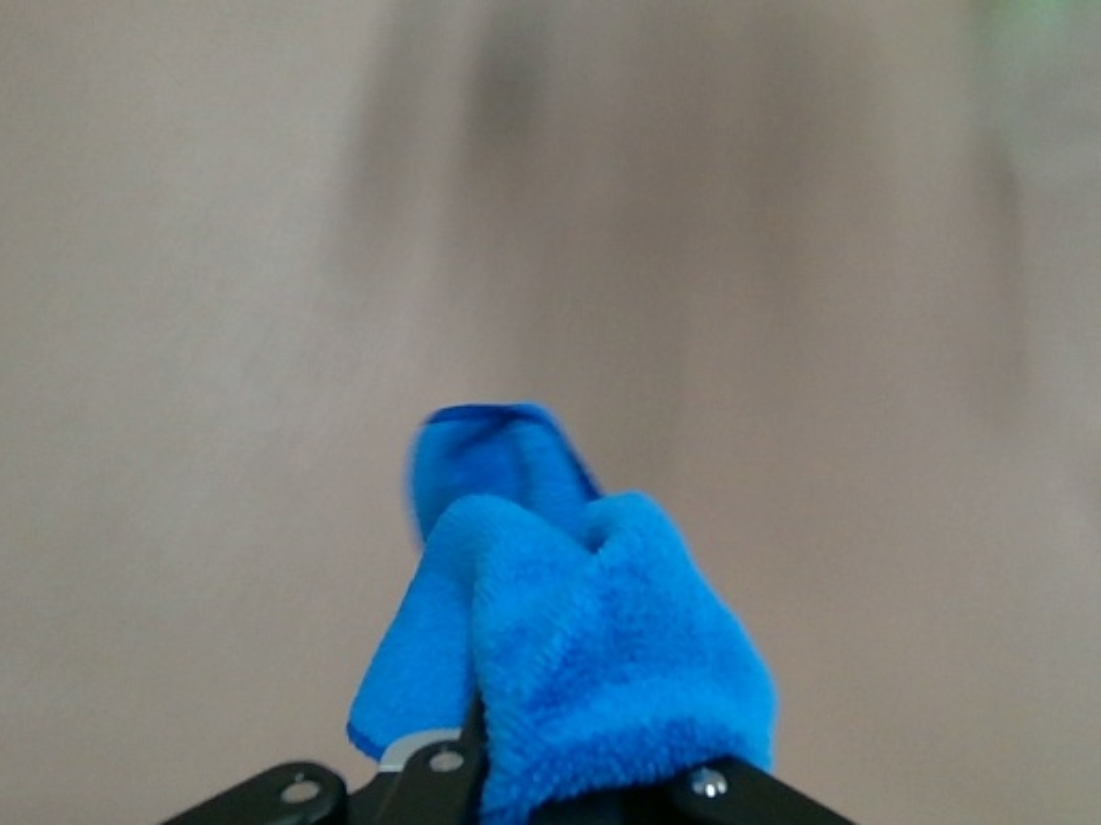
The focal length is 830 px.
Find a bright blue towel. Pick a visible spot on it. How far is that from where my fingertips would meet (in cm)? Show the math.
Where the fingertips would meet: at (530, 695), depth ≈ 16.4 cm
Bright blue towel: at (560, 598), depth ≈ 13.4 cm
Forward = object depth - fingertip depth = 13.4 - 16.4 = -3.0 cm
Right of the fingertips ≈ 0.7 cm
Down from the fingertips ≈ -2.7 cm
Distance = √(forward² + right² + down²) = √((-3.0)² + 0.7² + (-2.7)²) = 4.1 cm
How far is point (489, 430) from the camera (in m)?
0.219
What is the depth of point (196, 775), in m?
0.379
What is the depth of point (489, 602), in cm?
13.8
